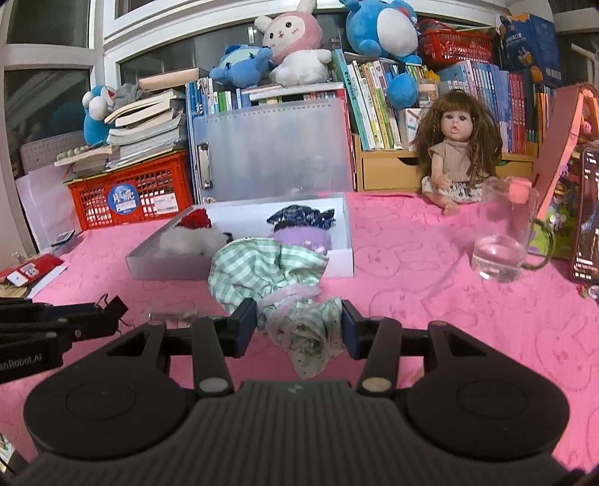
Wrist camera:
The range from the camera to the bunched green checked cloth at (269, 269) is 150 mm.
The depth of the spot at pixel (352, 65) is 542 mm.
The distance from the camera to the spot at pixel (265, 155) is 561 mm.
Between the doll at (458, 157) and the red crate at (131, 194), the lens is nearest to the doll.
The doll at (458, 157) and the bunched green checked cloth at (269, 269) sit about 492 mm from each other.
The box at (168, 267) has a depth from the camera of 327 mm.
